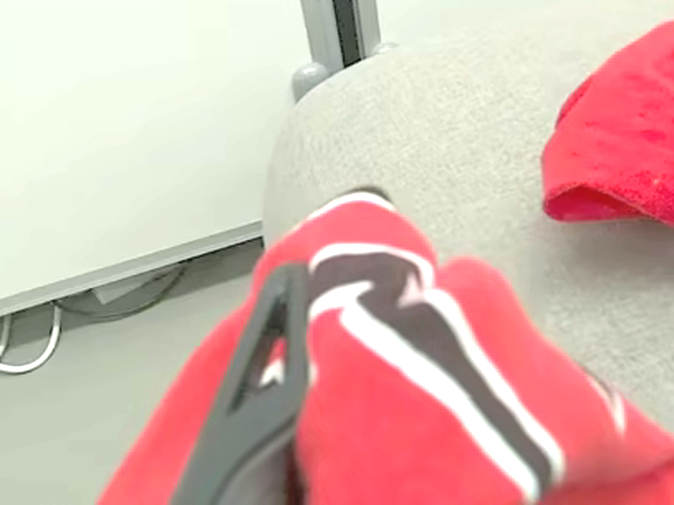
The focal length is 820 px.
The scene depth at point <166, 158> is 822 mm.
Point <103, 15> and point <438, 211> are 489 mm apart.
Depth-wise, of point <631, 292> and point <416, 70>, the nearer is point <631, 292>.
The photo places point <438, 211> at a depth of 365 mm.
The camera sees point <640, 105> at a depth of 272 mm.
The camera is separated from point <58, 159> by 792 mm.
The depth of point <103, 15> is 730 mm.
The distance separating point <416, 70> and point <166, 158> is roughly 401 mm.
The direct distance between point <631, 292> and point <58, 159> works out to 639 mm.
